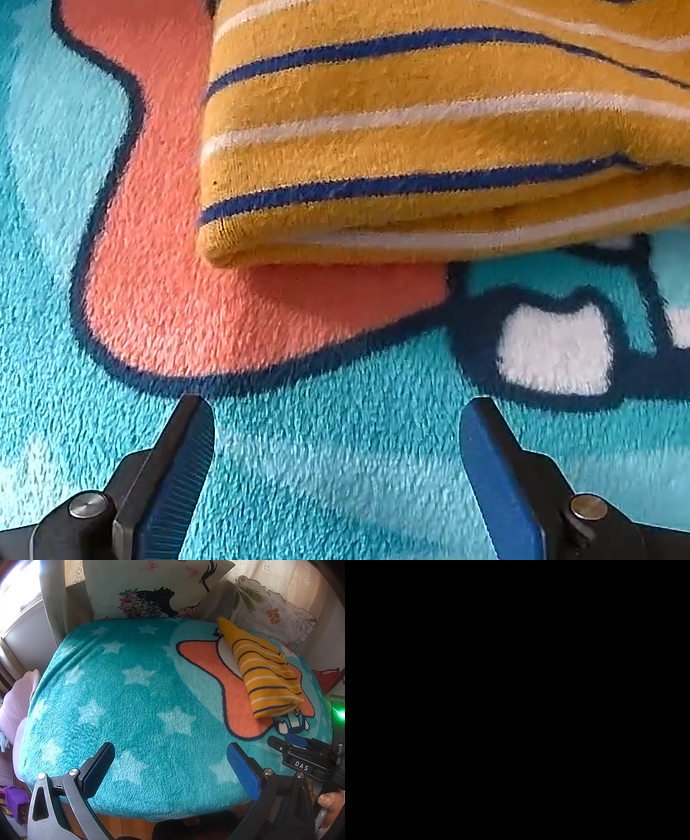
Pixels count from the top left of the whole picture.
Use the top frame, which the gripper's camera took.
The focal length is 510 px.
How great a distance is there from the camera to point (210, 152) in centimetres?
14.0

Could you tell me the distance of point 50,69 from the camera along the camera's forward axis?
0.217 m

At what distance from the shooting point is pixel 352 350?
0.154 m

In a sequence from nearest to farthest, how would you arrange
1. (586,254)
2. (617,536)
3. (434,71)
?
(617,536)
(434,71)
(586,254)

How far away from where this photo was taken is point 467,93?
12.8cm

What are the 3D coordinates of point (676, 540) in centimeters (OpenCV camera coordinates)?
(5.8, 4.5, 6.6)

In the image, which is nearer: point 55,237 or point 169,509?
point 169,509

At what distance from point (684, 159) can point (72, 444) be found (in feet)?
0.710

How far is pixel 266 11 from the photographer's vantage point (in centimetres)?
13.8

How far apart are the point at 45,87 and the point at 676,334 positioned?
0.975 ft

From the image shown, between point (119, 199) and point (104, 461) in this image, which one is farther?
point (119, 199)

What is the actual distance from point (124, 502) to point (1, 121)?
224 mm

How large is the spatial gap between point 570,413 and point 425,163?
0.087 metres

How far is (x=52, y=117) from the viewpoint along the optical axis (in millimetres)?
205

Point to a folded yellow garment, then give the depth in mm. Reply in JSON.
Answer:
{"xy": [476, 51], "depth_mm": 126}

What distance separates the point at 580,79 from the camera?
0.398ft

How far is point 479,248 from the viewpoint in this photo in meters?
0.150

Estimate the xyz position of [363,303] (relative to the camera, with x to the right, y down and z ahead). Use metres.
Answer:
(0.006, 0.008, 0.159)
